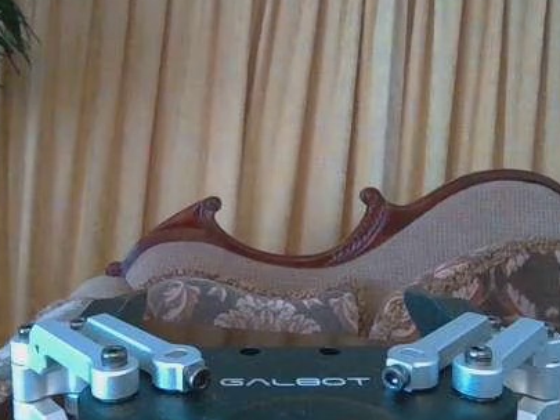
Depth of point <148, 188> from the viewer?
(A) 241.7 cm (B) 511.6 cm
(A) 241.7 cm
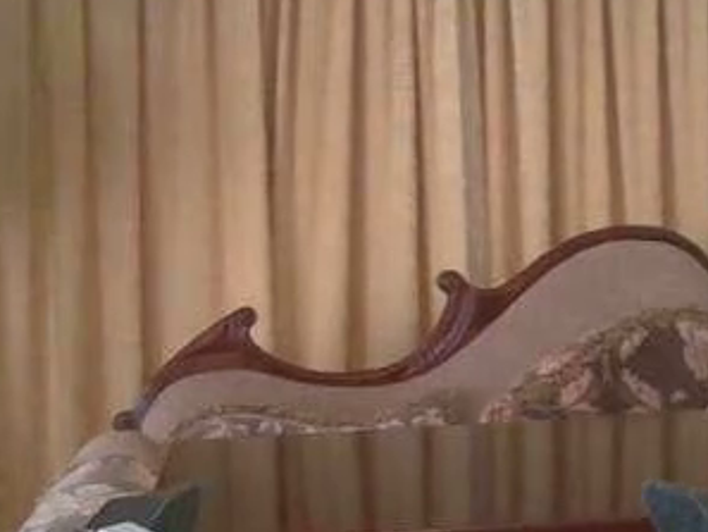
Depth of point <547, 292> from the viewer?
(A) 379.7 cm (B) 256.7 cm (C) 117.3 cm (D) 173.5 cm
(B) 256.7 cm
